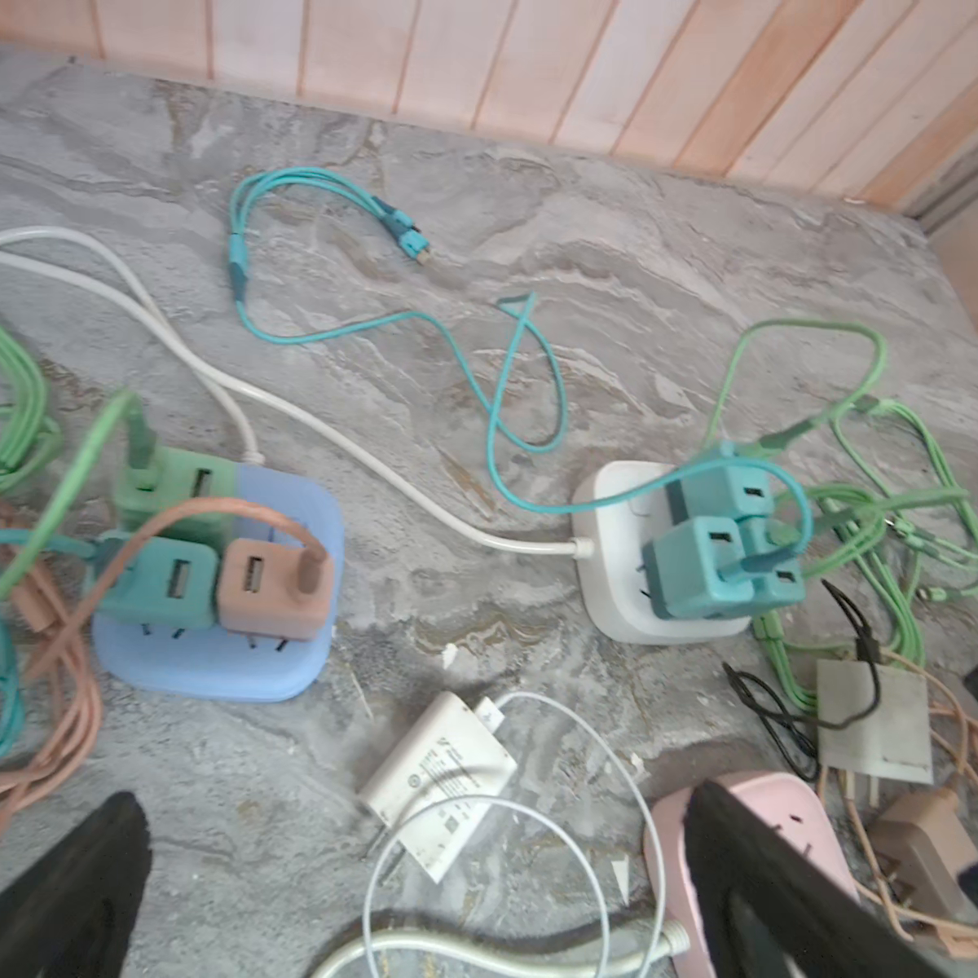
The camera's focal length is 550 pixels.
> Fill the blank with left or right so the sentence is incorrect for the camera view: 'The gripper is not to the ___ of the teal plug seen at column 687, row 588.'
left
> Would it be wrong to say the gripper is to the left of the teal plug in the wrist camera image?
no
